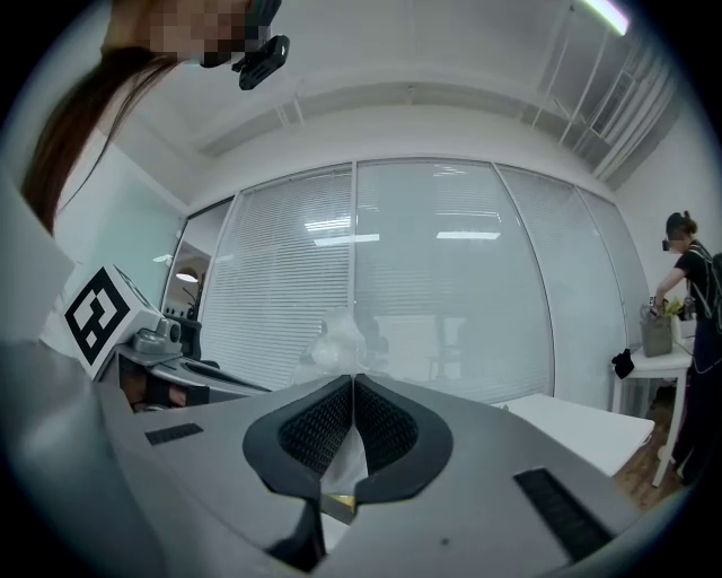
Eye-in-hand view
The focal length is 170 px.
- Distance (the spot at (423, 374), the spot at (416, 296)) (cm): 34.5
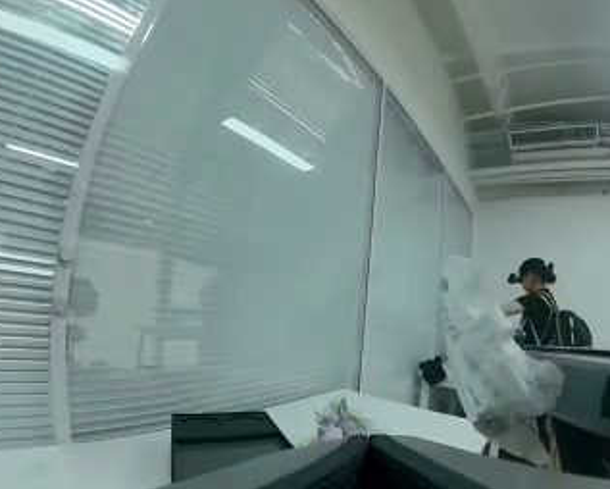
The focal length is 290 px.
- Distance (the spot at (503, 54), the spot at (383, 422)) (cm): 278.6
